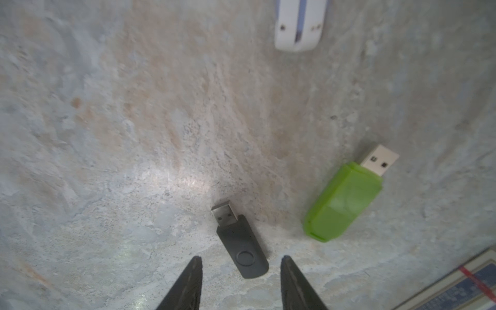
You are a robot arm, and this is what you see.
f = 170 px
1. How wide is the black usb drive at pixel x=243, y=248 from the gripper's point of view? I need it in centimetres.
About 1.9cm.
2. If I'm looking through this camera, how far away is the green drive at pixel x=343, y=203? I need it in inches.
About 3.5in.
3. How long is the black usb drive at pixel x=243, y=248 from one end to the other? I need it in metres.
About 0.054m.
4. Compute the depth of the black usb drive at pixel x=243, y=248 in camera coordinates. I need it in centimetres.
About 10.8cm.
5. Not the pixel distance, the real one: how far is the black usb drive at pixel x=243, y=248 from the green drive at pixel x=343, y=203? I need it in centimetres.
About 6.2cm.
